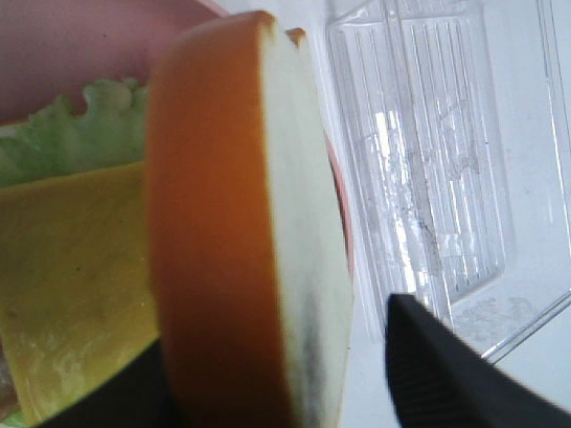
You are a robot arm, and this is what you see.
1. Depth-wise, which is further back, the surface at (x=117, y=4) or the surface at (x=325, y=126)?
surface at (x=325, y=126)
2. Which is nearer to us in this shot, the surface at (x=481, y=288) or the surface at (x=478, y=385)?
surface at (x=478, y=385)
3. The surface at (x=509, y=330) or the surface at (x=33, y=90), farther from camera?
surface at (x=509, y=330)
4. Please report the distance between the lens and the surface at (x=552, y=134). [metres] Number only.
0.31
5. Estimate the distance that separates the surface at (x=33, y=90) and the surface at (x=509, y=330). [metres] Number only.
0.25
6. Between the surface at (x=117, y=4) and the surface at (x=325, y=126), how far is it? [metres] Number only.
0.11
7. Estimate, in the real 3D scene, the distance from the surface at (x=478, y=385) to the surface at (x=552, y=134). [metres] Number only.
0.27
